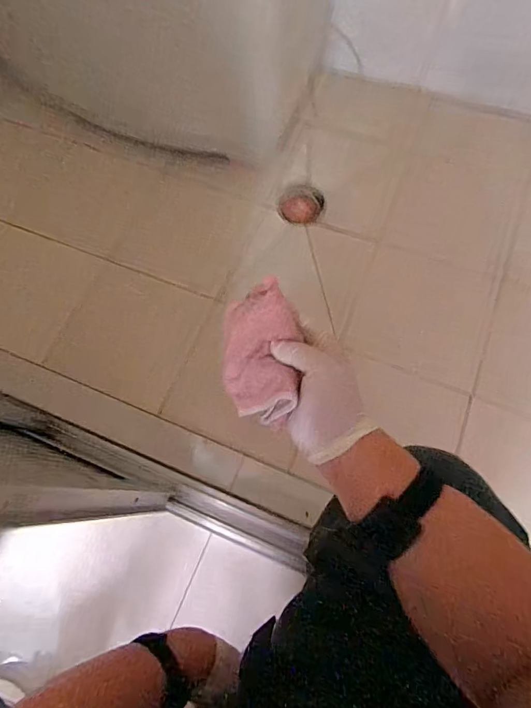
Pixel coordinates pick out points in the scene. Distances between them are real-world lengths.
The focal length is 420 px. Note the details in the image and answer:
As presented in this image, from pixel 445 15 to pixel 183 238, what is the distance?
0.819 m

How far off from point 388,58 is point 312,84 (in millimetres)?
204

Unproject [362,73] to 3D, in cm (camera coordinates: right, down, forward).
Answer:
(26.6, -77.3, 114.5)

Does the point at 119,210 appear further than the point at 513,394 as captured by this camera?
No

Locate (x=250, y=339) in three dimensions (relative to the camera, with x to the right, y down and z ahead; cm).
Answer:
(-1.3, -1.2, 35.9)

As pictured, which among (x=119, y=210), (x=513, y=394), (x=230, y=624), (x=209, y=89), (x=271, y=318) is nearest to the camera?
(x=271, y=318)

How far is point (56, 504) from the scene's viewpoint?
2.381ft

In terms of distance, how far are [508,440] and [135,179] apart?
1.155m

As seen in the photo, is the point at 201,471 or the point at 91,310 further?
the point at 91,310

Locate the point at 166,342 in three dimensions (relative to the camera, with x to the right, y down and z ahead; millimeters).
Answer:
(-257, -30, 1081)

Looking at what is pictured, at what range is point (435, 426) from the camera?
87.7cm

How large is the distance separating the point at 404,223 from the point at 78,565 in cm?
106.3

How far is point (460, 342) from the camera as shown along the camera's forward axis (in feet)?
3.132

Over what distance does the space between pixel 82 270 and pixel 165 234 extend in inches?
8.51

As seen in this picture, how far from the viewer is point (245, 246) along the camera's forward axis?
3.479 ft

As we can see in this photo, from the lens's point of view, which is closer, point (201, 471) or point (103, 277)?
point (201, 471)

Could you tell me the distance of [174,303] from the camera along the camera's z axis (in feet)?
3.523

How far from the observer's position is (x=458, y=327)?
0.964m

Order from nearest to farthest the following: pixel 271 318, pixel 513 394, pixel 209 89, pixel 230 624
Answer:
pixel 271 318, pixel 230 624, pixel 209 89, pixel 513 394

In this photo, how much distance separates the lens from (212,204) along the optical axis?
1034 millimetres

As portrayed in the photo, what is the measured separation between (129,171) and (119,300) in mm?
302

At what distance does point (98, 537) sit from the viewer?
0.813 metres

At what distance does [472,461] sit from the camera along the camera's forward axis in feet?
3.834
